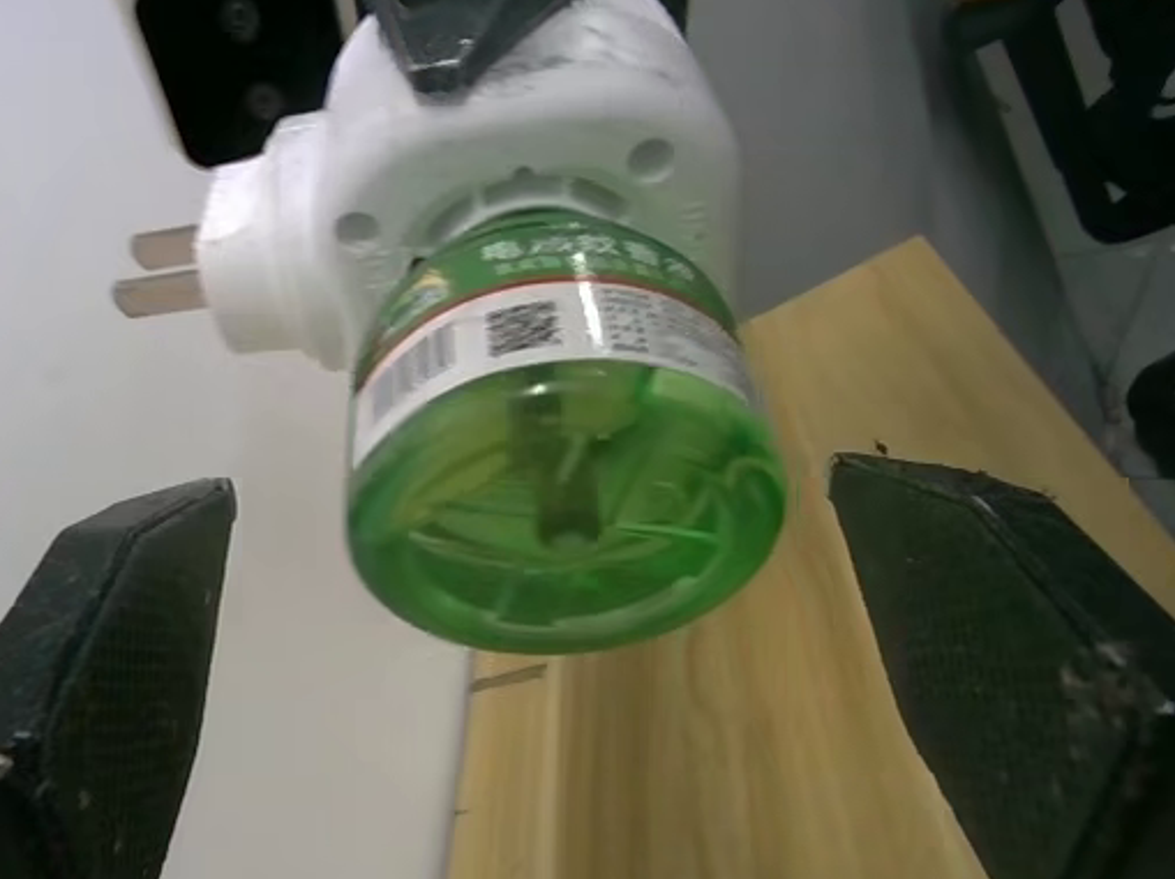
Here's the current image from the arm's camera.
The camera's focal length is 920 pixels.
Could a parallel gripper set to 8 cm close around the translucent green liquid bottle at (513, 393)? Answer in JSON.
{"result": true}
Camera distance of the translucent green liquid bottle at (513, 393)? In centimeters, please. No need to be exact. Answer in JSON.
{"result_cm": 9}
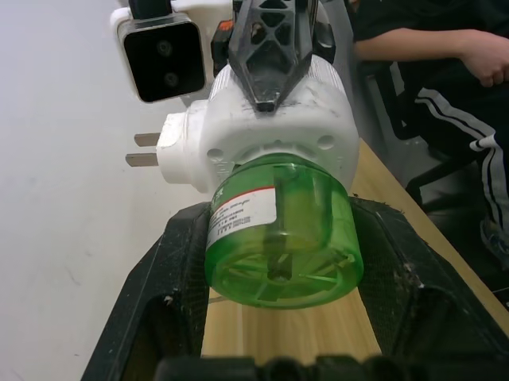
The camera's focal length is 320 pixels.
Camera distance of the translucent green liquid bottle at (283, 245)? In centimeters, please. No need to be exact. Answer in JSON.
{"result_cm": 7}
